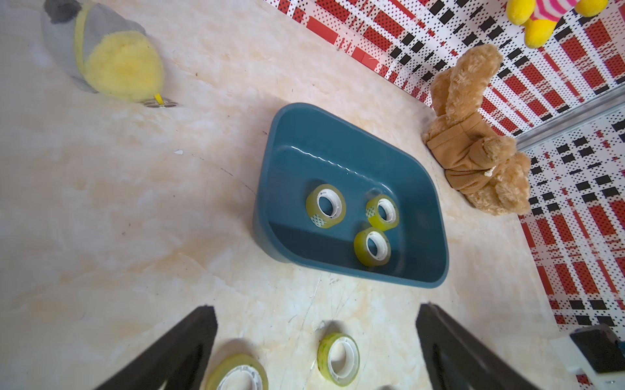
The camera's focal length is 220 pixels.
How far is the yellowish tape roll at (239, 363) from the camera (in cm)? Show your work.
True size: about 4.0 cm
Edges: (213, 371), (265, 371)
Size in the image = 265 - 213 = 52 px
Distance from the camera = focal length * true size / size in the image = 220 * 4.0 / 52 = 16.9 cm
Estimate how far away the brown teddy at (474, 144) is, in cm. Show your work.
True size: about 28.1 cm
Edges: (454, 66), (493, 215)
Size in the image = sqrt((493 - 454)^2 + (215 - 66)^2) = 154 px
Distance from the camera = focal length * true size / size in the image = 220 * 28.1 / 154 = 40.1 cm
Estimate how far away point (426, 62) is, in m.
0.522
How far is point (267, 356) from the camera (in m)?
0.198
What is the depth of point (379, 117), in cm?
43.4
